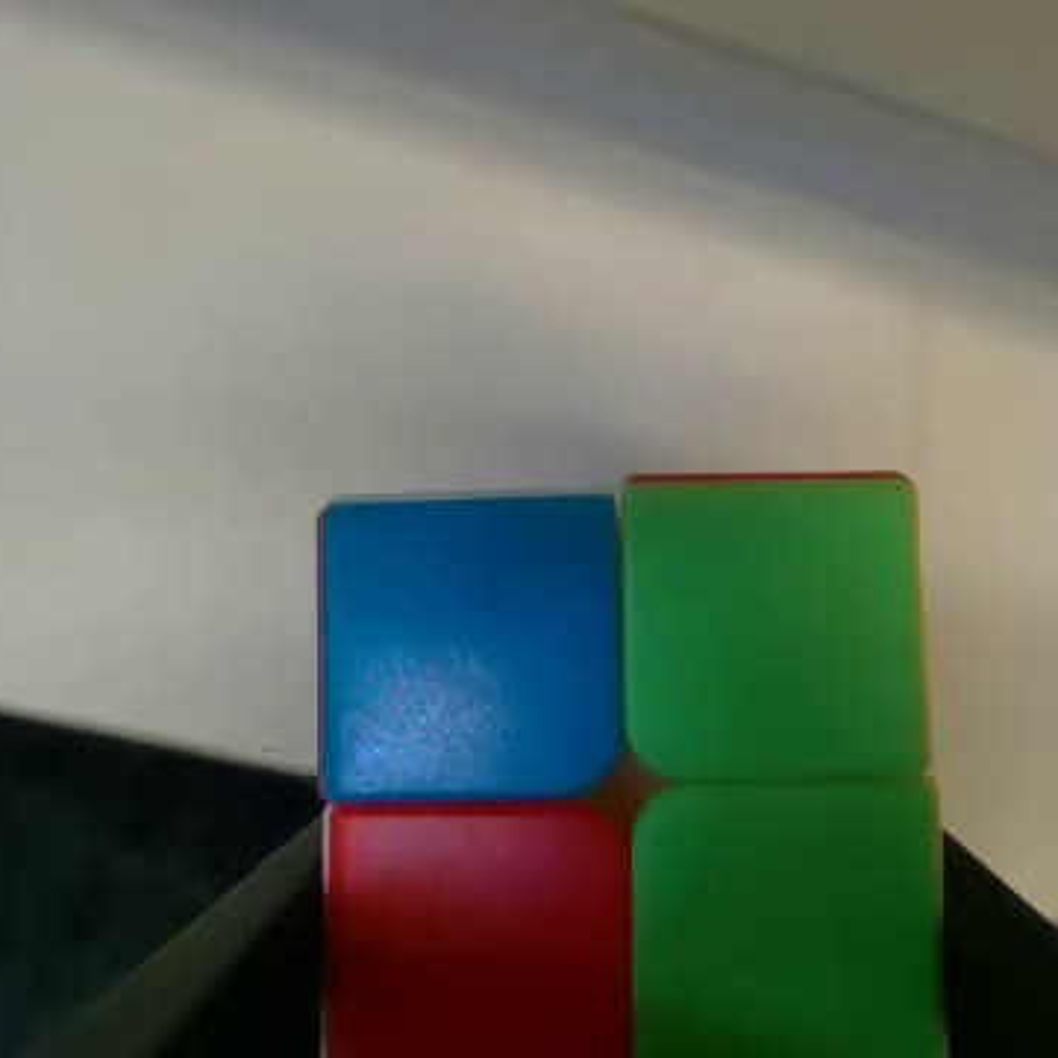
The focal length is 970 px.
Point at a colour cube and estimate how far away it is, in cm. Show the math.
Location: (686, 618)
Endpoints: (321, 773), (924, 765)
Span in the image = sqrt((924 - 321)^2 + (773 - 765)^2) = 603 px
Physical span: about 4.9 cm
Distance from the camera = focal length * physical span / span in the image = 970 * 4.9 / 603 = 7.9 cm
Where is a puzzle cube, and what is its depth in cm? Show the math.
Location: (786, 871)
Endpoints: (637, 922), (939, 918)
Span in the image = sqrt((939 - 637)^2 + (922 - 918)^2) = 302 px
Physical span: about 2.4 cm
Distance from the camera = focal length * physical span / span in the image = 970 * 2.4 / 302 = 7.7 cm
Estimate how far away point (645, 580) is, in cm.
7.9
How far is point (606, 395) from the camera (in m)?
0.215
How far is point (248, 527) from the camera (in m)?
0.185
